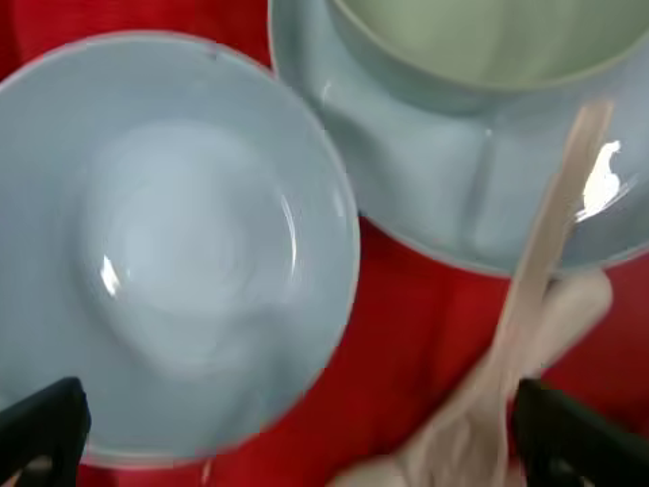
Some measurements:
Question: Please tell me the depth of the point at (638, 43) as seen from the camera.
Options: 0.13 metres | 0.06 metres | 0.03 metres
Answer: 0.13 metres

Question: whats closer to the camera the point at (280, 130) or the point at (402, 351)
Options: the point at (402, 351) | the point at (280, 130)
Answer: the point at (280, 130)

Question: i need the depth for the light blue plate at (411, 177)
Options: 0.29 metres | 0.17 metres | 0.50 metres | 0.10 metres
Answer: 0.17 metres

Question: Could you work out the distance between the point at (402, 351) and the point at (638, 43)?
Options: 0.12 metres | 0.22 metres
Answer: 0.12 metres

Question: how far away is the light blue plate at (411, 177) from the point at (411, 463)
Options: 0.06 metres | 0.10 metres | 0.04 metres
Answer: 0.10 metres

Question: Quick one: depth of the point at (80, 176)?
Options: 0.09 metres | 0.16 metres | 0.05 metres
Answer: 0.16 metres

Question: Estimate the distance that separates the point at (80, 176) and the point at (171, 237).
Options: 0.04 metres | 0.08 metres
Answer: 0.04 metres

